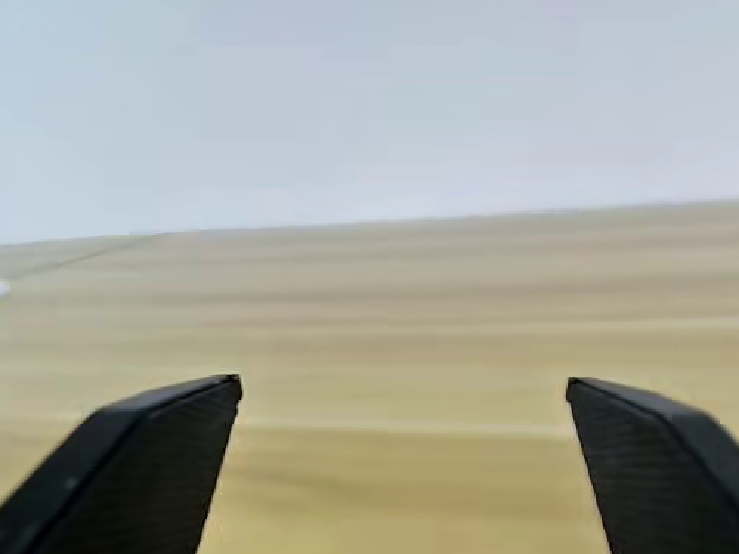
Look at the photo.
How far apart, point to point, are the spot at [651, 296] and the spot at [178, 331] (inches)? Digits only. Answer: 13.1
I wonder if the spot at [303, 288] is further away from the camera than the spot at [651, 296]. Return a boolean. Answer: True
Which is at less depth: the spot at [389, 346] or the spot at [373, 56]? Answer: spot at [389, 346]
